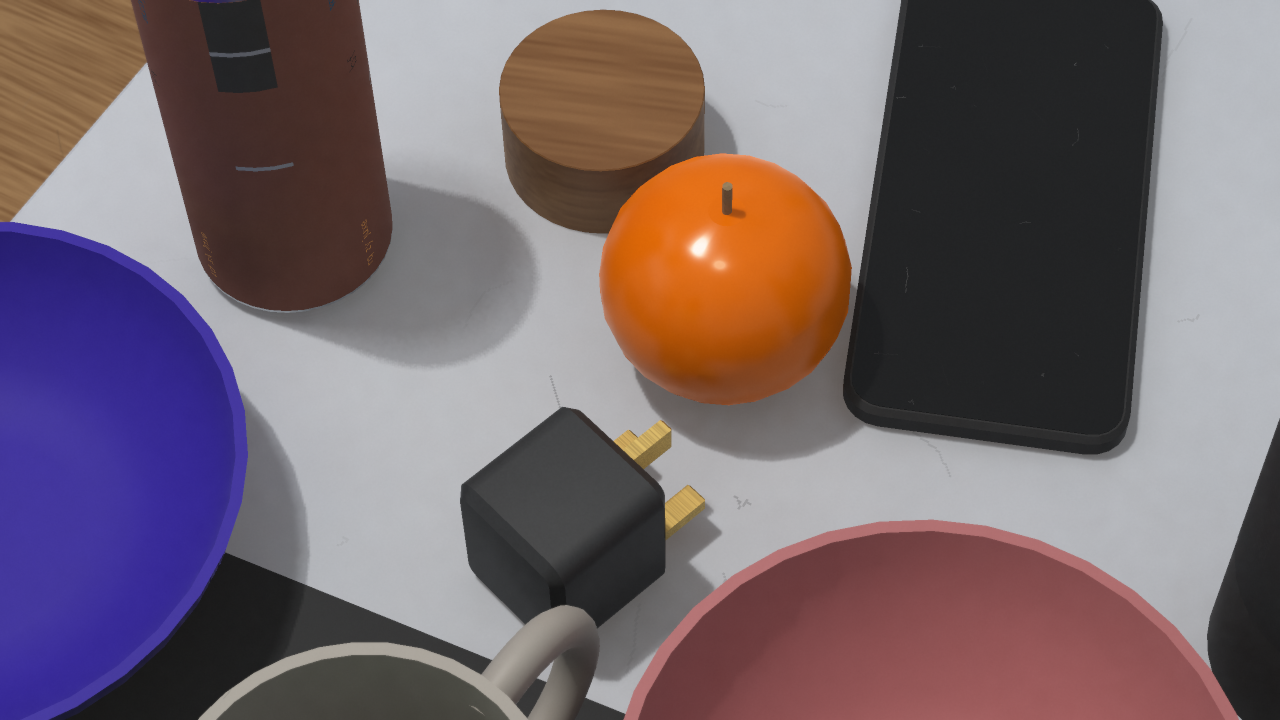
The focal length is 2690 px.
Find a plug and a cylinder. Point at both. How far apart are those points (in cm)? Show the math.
Plug: pixel (572, 518), depth ≈ 63.2 cm
Cylinder: pixel (597, 113), depth ≈ 71.4 cm
Gap across the image ≈ 10.3 cm
Depth gap = 71.4 - 63.2 = 8.2 cm
Straight-line distance = √(gap across the image² + depth gap²) = √(10.3² + 8.2²) = 13.2 cm
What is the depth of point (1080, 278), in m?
0.708
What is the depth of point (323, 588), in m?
0.670
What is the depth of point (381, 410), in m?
0.698
